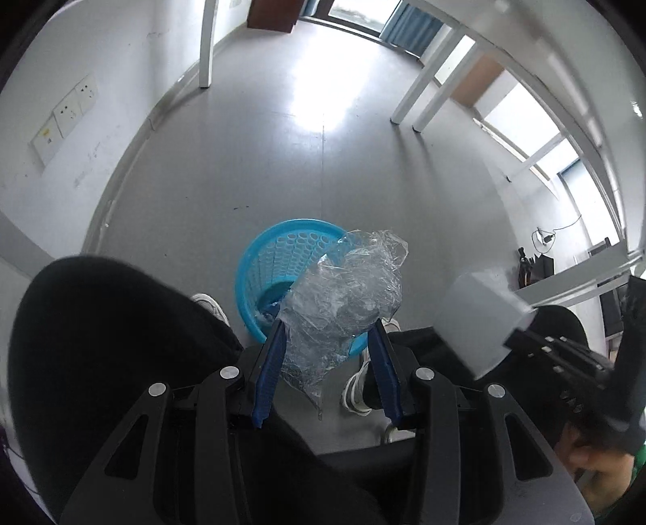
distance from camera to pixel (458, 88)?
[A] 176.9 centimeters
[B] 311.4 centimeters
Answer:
A
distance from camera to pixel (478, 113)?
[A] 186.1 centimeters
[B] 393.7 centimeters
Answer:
A
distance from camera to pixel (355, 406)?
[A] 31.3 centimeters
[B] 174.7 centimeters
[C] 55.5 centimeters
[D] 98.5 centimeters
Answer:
C
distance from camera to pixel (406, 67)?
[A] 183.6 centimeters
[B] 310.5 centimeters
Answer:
A
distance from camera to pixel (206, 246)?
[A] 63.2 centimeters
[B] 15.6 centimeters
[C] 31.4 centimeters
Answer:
A
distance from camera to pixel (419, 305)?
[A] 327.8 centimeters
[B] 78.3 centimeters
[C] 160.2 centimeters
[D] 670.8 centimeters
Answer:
B
